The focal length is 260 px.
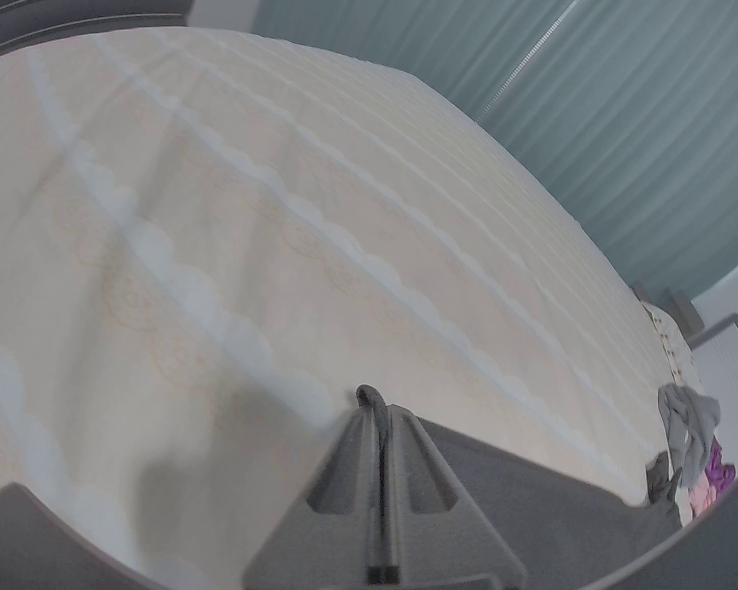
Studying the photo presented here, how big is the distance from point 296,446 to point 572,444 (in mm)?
200

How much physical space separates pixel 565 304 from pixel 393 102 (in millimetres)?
415

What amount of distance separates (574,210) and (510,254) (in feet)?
4.262

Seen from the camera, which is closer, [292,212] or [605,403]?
[292,212]

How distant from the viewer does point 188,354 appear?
81 millimetres

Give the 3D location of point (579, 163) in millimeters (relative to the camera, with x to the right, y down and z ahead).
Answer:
(1020, -626, 971)

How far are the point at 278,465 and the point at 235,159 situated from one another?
15.7cm

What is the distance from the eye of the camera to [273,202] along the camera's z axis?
0.136 meters

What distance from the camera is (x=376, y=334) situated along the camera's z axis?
12.6 centimetres

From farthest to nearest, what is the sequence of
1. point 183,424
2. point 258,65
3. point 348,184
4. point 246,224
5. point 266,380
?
point 258,65
point 348,184
point 246,224
point 266,380
point 183,424

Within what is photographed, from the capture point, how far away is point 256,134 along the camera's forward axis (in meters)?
0.160

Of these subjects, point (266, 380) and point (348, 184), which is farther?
point (348, 184)

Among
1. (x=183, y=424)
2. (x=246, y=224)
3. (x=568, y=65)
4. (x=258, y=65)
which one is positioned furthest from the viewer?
(x=568, y=65)

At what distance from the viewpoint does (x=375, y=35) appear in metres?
1.055

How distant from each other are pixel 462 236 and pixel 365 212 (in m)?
0.098

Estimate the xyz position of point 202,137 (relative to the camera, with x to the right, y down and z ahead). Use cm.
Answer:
(-10.6, -9.7, 13.5)

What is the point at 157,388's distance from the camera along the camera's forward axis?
71 mm

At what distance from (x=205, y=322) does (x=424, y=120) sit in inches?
19.10

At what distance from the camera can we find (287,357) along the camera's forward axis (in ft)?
0.327

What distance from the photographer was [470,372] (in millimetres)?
142

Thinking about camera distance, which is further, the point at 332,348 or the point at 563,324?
the point at 563,324

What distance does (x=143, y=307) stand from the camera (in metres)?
0.079

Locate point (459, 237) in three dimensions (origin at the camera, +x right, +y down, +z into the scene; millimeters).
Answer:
(77, -49, 218)
